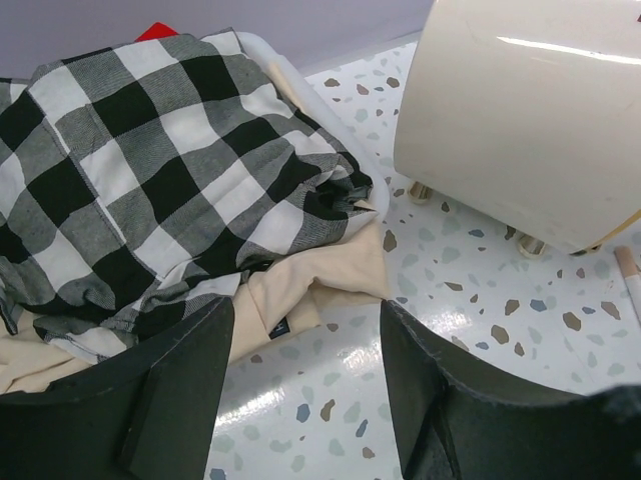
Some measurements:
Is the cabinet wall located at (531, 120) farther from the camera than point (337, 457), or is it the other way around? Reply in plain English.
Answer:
Of the cabinet wall located at (531, 120) and point (337, 457), the one farther from the camera is point (337, 457).
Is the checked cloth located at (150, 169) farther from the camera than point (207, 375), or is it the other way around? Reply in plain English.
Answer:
Of the checked cloth located at (150, 169) and point (207, 375), the one farther from the camera is the checked cloth located at (150, 169).
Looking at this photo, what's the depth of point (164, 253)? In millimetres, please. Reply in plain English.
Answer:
From the viewpoint of this photo, point (164, 253) is 295 millimetres away.
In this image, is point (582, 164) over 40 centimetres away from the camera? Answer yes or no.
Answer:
No.
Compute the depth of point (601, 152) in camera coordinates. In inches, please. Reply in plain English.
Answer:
Looking through the camera, point (601, 152) is about 8.8 inches away.
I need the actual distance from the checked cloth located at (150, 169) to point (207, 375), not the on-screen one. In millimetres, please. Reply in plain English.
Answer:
Going straight from the checked cloth located at (150, 169) to point (207, 375) covers 241 millimetres.
